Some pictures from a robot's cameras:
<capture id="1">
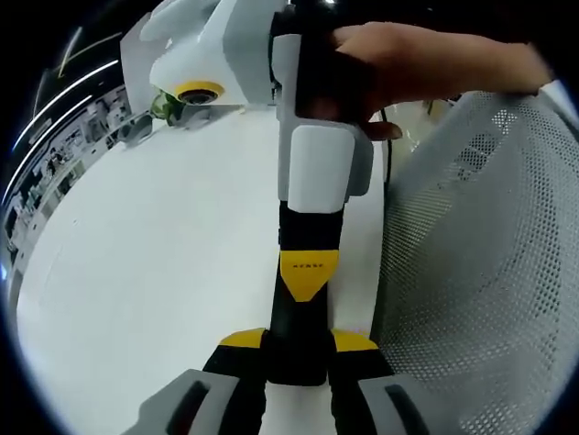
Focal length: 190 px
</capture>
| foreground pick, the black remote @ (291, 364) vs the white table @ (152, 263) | The black remote |
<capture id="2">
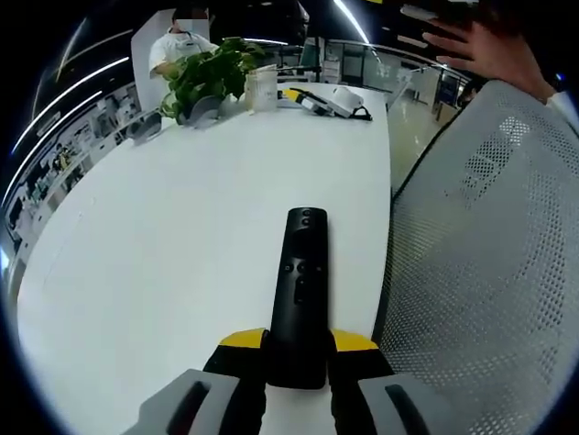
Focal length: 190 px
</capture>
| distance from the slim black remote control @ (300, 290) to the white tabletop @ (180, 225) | 16.3 cm |
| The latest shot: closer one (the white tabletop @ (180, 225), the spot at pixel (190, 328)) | The spot at pixel (190, 328) |
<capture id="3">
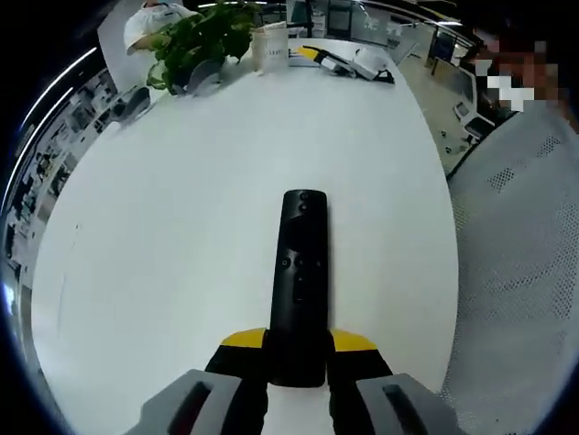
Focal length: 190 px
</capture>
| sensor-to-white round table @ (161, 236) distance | 17.6 cm |
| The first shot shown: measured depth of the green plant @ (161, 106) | 47.8 cm |
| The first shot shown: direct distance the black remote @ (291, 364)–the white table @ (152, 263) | 16.9 cm |
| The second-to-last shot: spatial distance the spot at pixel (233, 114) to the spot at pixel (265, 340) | 61.4 cm |
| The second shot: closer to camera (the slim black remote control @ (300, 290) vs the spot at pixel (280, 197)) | The slim black remote control @ (300, 290) |
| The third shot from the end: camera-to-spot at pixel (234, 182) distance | 23.9 cm |
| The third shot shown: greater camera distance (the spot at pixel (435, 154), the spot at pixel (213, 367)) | The spot at pixel (435, 154) |
